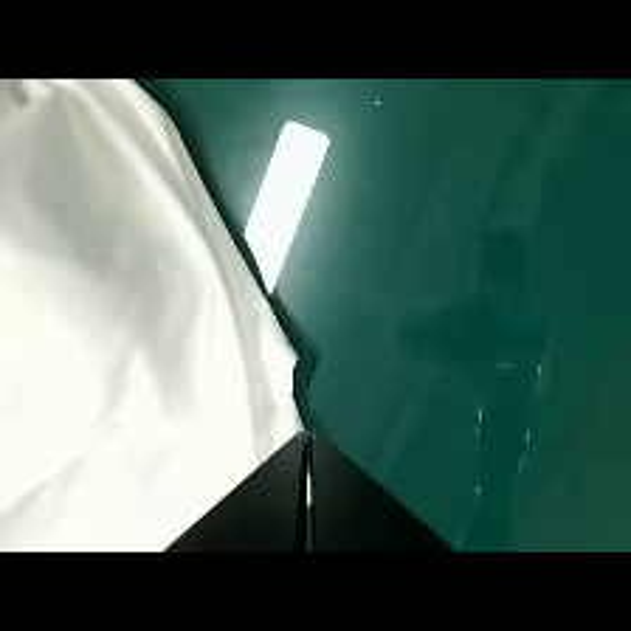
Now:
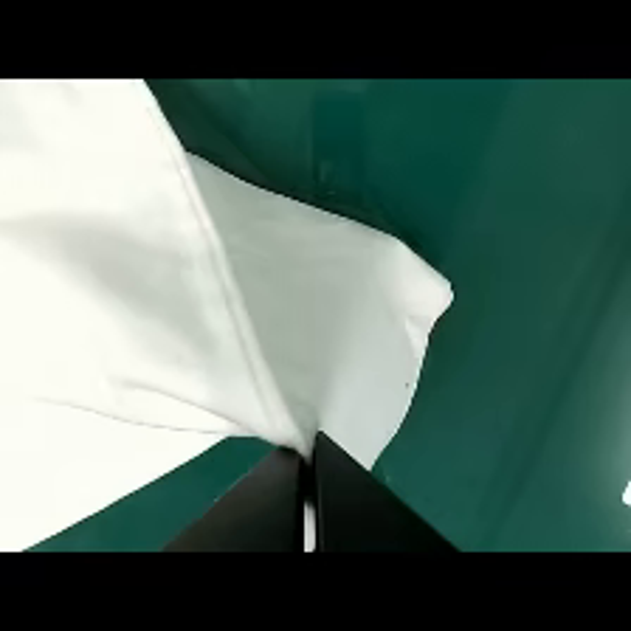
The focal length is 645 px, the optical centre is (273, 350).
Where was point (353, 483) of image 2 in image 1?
on the gripper
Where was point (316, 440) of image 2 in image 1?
on the gripper
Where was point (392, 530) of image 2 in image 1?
on the gripper
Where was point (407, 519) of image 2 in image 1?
on the gripper
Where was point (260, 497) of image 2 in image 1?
on the gripper
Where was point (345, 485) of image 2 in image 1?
on the gripper
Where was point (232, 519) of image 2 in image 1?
on the gripper
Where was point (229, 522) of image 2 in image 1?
on the gripper
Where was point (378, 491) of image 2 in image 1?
on the gripper
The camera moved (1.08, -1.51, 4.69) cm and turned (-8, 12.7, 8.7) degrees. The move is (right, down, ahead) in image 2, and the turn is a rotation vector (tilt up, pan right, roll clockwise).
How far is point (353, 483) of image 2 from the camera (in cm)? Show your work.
Same point in image 1: it moves with the camera, so can't triangulate
Depth ≈ 13.1 cm
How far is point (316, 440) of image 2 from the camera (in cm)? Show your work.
Same point in image 1: it moves with the camera, so can't triangulate
Depth ≈ 15.8 cm
